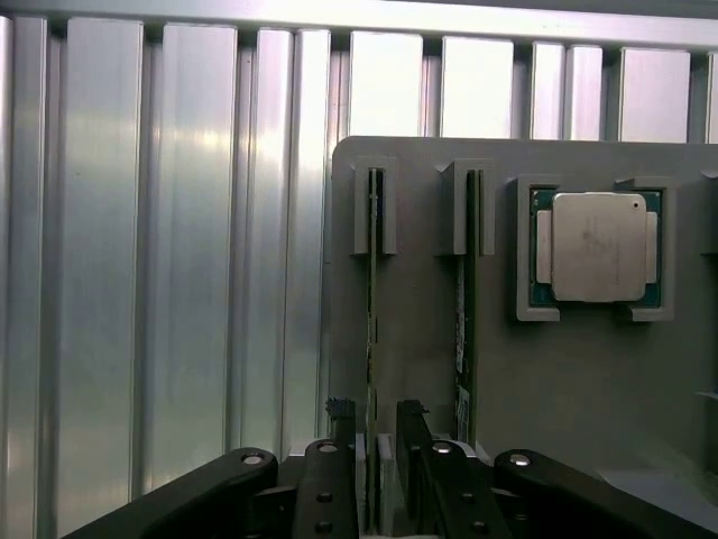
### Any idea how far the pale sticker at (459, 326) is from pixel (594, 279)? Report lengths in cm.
5.5 centimetres

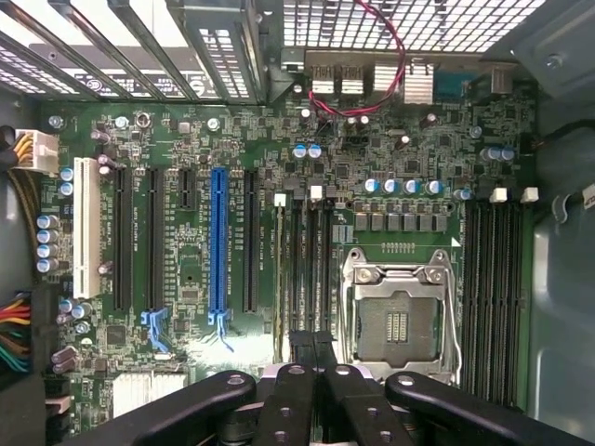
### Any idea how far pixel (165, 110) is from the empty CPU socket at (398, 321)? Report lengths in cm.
20.6 centimetres

